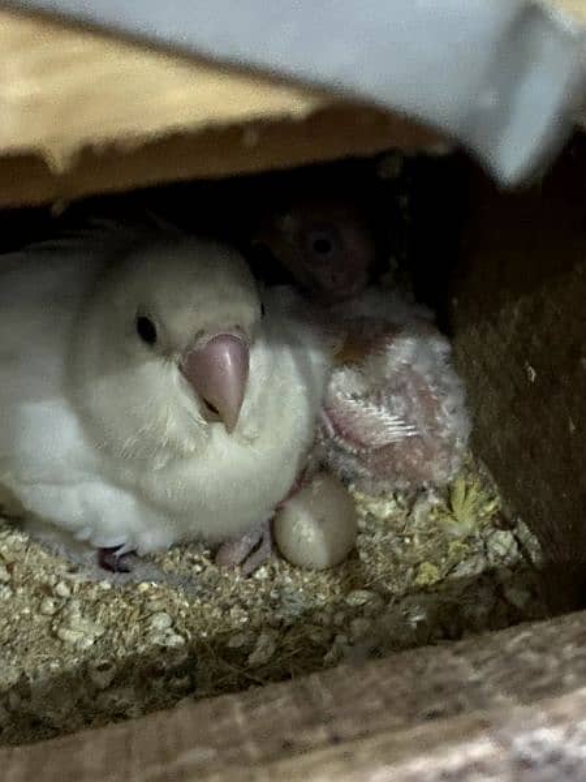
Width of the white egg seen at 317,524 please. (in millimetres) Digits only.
18
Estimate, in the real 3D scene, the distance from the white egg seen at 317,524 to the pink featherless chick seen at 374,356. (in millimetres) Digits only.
44
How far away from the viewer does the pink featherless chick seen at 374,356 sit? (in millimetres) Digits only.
365
